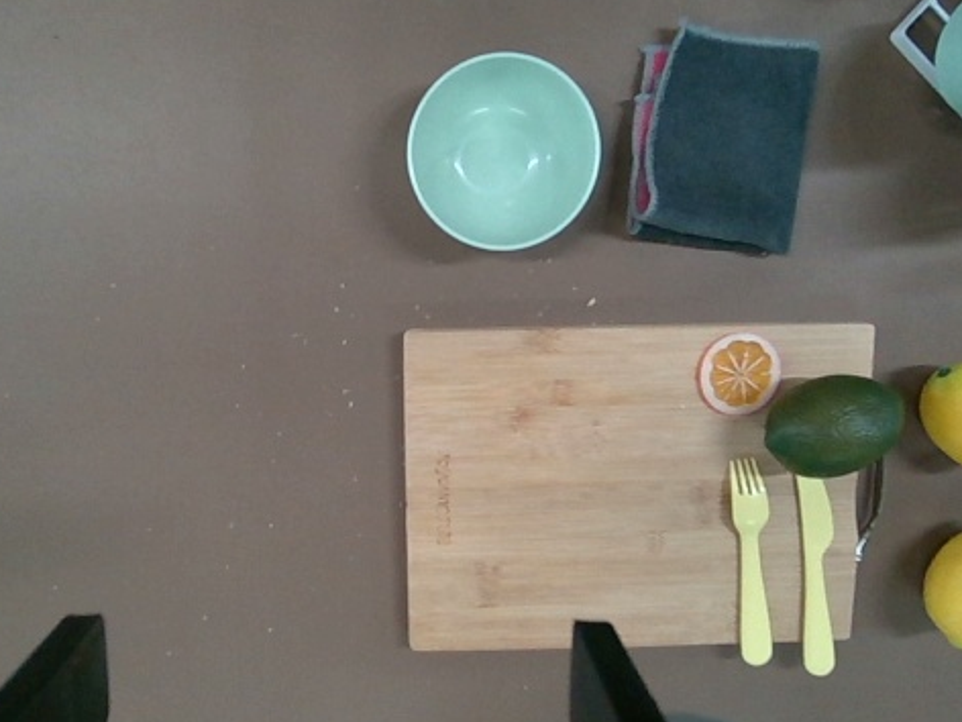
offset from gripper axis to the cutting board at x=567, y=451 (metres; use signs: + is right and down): [0.13, 0.06]
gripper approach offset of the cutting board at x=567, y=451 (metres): 0.39
